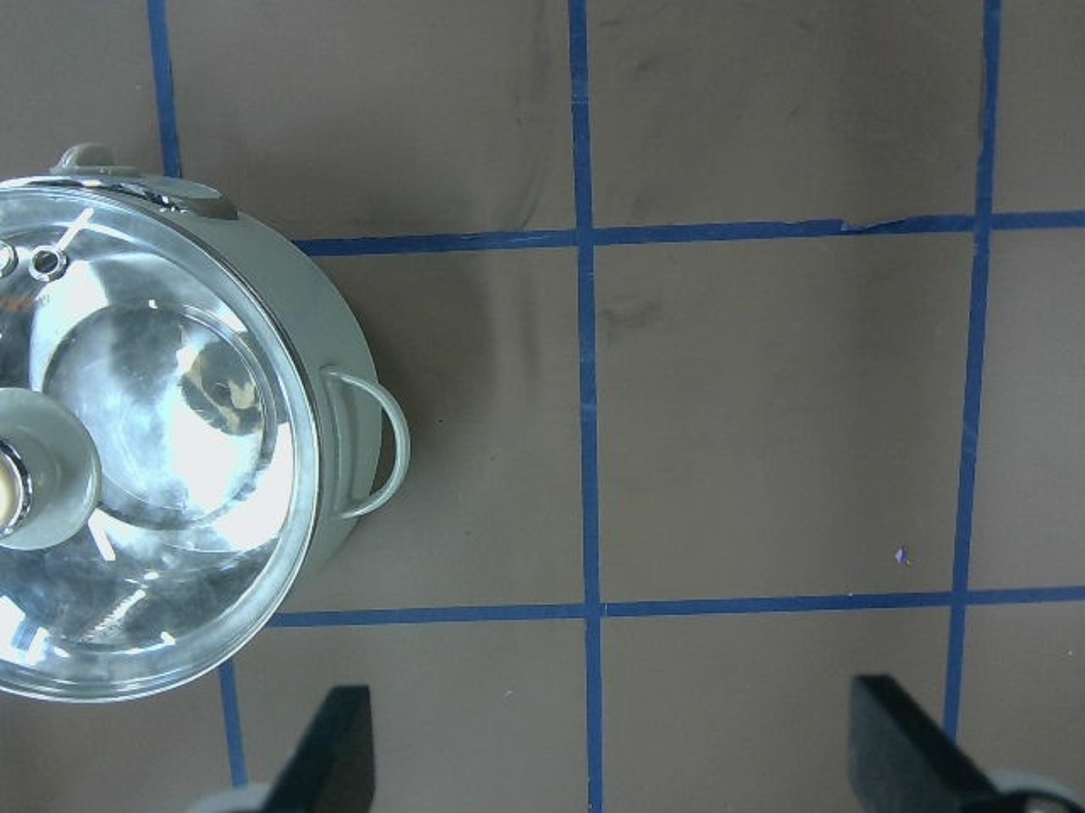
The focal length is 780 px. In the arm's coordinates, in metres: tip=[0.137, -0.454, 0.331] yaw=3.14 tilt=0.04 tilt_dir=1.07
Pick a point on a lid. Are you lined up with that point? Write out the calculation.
Lid: at (151, 442)
Where the gripper would land: (576, 432)
Offset right in the picture ≈ -0.220 m
Offset up in the picture ≈ 0.013 m
Picture right, in the arm's axes = (cos(yaw), sin(yaw)) = (cos(3.14), sin(3.14)) = (-1.000, 0.002)
Picture up, in the arm's axes = (-sin(yaw), cos(yaw)) = (-0.002, -1.000)
Move = offset right · picture right + offset up · picture up = -0.220 · (-1.000, 0.002) + 0.013 · (-0.002, -1.000) = (0.220, -0.013) m
Goal = tip + move = (0.137, -0.454) + (0.220, -0.013) = (0.357, -0.467) m
Distance to move = √(0.220² + (-0.013)²) = 0.220 m
Lined up (within 0.02 m)? 0.220 ≥ 0.02, so no
